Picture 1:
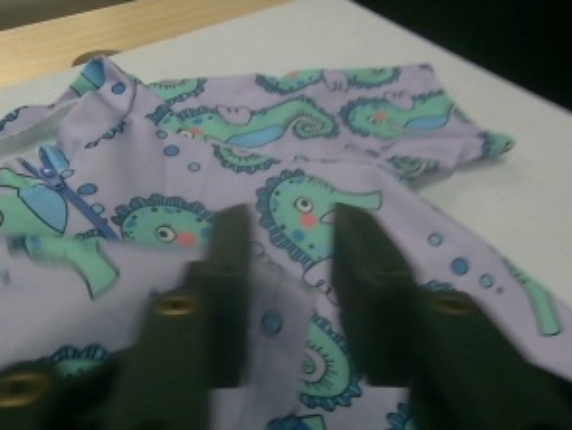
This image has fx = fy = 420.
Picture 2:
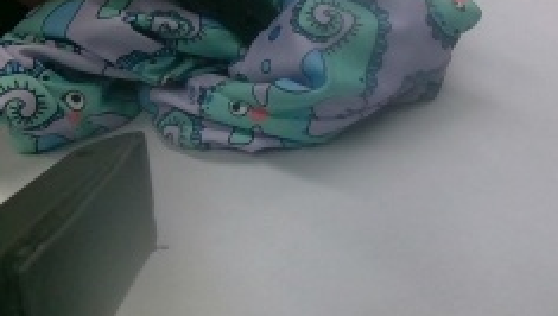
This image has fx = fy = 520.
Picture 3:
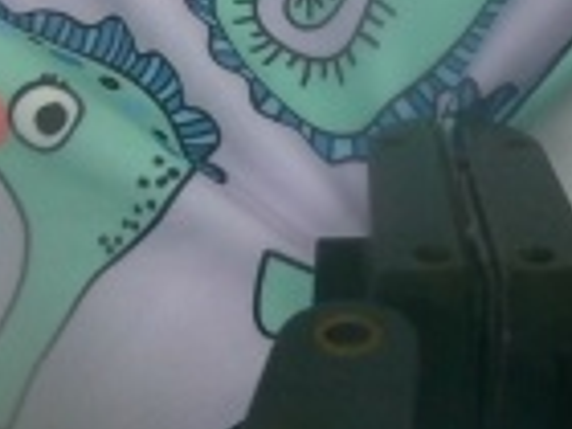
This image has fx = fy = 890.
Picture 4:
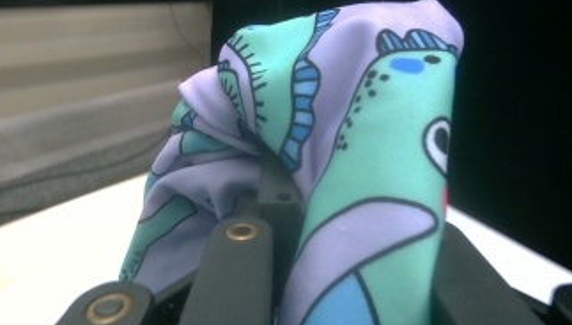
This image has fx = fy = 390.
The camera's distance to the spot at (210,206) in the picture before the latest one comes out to 11.4cm.
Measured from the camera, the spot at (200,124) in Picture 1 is 24.2cm away.
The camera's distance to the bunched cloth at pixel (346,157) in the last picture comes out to 7.7cm.
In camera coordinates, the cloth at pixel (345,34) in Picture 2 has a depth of 21.0cm.
